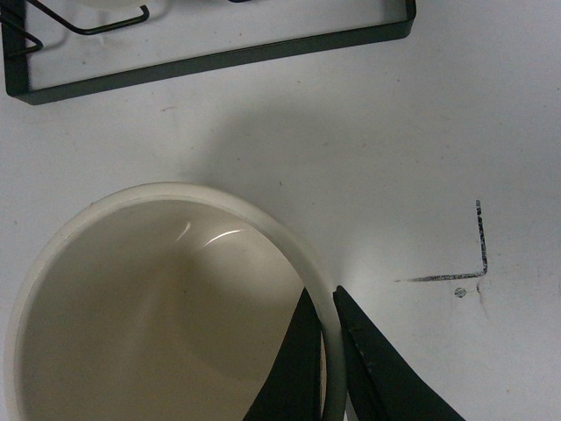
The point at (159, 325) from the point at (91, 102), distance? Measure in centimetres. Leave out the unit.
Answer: 14.0
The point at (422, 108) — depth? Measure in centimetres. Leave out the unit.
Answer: 17.4
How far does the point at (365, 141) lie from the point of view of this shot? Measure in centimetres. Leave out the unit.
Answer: 17.7
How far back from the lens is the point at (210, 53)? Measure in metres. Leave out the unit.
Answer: 0.192
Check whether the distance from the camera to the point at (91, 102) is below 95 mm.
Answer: no
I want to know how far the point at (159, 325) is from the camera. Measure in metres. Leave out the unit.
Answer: 0.151
